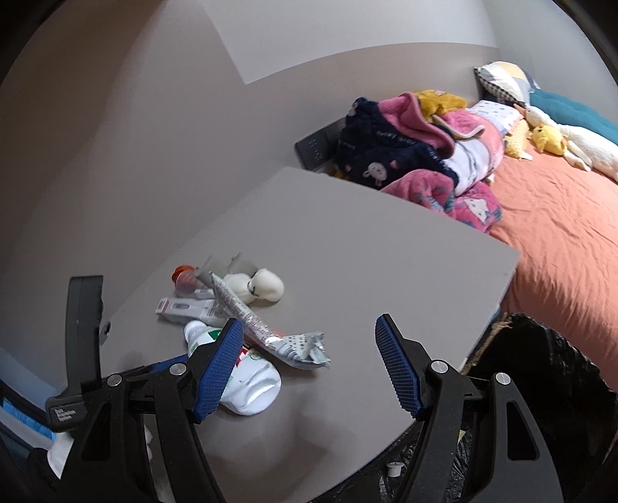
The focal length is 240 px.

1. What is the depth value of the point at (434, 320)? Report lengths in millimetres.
185 millimeters
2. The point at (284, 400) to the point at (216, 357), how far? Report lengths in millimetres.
133 millimeters
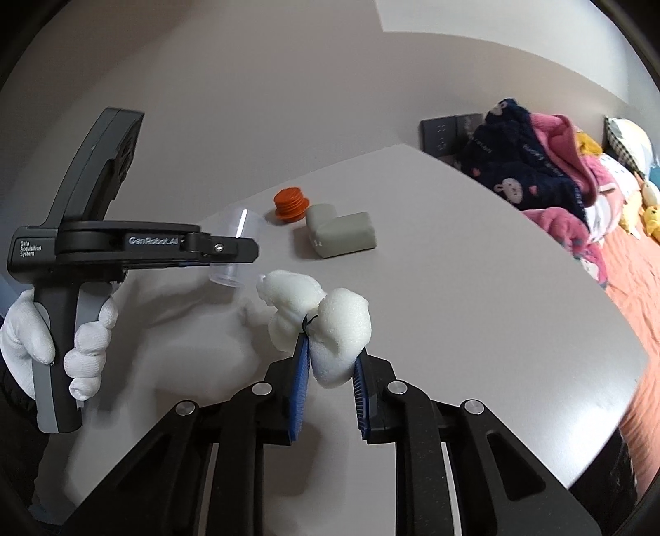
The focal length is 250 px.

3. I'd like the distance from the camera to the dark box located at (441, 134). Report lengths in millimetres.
403 millimeters
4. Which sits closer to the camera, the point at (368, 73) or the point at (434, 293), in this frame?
the point at (434, 293)
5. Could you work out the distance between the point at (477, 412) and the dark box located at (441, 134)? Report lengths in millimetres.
499 millimeters
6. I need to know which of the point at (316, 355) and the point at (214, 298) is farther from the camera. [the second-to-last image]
the point at (214, 298)
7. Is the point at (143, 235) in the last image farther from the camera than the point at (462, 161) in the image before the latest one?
no
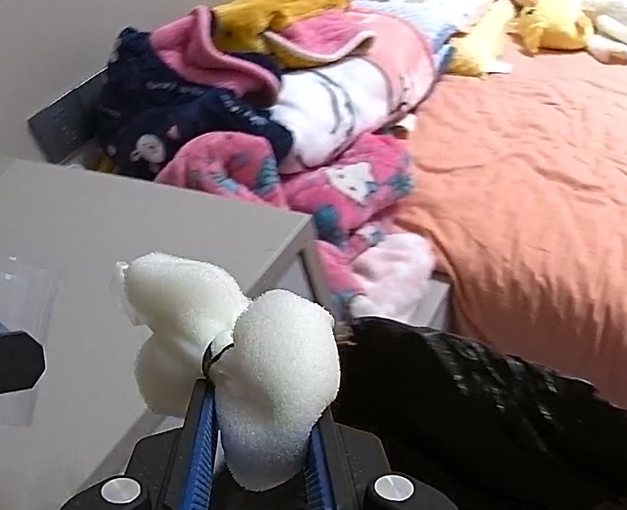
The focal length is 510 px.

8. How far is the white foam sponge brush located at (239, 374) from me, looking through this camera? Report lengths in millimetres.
102 millimeters
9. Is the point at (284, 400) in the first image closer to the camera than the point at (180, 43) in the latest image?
yes
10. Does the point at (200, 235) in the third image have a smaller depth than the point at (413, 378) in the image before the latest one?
no
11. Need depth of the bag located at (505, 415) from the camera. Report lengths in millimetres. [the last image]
337 millimeters
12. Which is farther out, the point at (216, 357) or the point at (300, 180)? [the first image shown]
the point at (300, 180)
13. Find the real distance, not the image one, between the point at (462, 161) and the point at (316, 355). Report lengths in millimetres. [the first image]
563 millimeters
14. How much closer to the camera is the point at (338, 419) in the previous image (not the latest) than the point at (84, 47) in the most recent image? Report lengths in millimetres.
508 millimeters
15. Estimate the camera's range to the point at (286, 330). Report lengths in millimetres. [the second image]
128 millimeters
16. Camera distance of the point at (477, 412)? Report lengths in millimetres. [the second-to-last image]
60 millimeters
